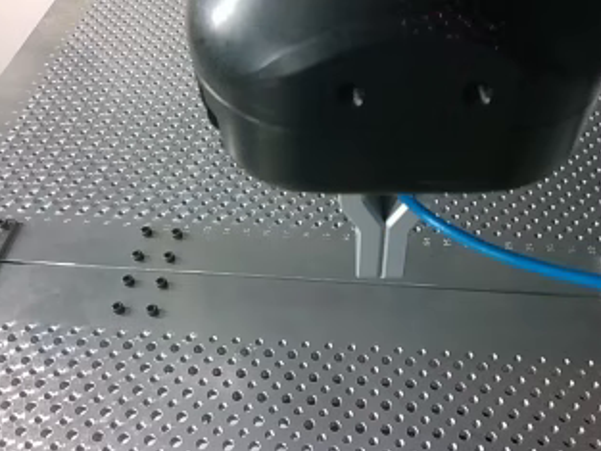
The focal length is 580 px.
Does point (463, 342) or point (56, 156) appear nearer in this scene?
point (463, 342)

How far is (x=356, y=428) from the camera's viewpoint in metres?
0.446

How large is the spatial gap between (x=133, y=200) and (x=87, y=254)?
0.078 meters

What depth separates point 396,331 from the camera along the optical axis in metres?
0.505

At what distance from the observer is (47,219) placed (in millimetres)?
609

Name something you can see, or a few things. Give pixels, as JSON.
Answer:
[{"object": "blue cable", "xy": [517, 256]}]

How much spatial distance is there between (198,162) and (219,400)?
11.43 inches

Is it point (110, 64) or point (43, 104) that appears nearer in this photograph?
point (43, 104)

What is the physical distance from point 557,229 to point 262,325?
0.311m

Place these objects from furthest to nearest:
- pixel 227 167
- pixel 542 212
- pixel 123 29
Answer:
1. pixel 123 29
2. pixel 227 167
3. pixel 542 212

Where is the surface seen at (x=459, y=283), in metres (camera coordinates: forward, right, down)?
(0.536, 0.149, 0.054)

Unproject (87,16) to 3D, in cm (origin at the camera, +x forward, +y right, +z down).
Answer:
(86.9, -30.4, -29.9)

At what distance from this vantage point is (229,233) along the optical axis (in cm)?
58.8

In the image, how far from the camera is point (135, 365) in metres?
0.492

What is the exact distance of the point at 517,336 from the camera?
49.6 centimetres

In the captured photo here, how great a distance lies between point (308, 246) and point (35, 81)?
0.445 meters

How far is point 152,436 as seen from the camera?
0.449 meters

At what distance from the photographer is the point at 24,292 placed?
0.548 meters
